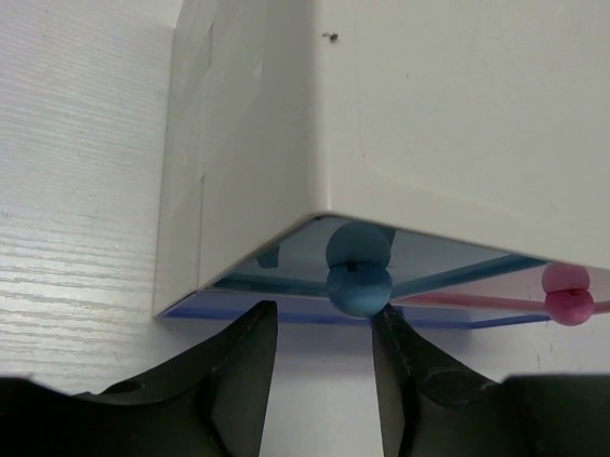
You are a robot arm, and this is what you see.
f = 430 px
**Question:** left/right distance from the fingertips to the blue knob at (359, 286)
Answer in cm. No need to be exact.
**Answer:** 1 cm right.

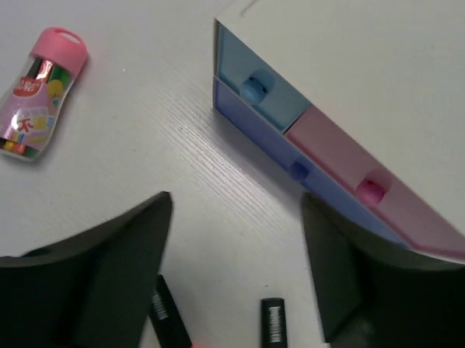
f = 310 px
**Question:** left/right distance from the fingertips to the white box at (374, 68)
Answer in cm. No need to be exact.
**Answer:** 8 cm right.

